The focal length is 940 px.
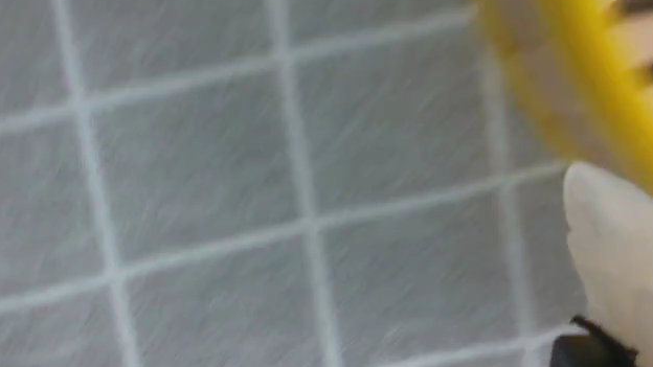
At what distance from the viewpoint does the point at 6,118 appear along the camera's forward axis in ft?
0.734

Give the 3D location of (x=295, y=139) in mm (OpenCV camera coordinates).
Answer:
(-7, -11, 229)

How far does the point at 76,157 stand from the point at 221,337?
56 millimetres

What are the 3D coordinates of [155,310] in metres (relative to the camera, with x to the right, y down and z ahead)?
(-0.042, 0.031, 0.233)

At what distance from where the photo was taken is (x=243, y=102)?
226 millimetres

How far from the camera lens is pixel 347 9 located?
22.4 cm

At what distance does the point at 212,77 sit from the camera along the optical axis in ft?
0.738

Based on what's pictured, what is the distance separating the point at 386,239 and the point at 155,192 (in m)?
0.058

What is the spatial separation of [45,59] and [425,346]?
0.116 meters

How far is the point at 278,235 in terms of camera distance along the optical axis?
0.232 meters

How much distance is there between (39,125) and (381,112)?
0.268 ft

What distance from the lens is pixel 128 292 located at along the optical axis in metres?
0.232

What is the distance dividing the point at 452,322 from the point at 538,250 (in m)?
0.028

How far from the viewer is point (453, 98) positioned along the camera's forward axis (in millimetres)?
229

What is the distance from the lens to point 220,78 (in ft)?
0.739

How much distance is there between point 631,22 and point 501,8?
3.2cm

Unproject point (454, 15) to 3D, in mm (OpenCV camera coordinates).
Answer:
(31, -40, 226)

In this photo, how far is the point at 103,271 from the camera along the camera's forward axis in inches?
9.09
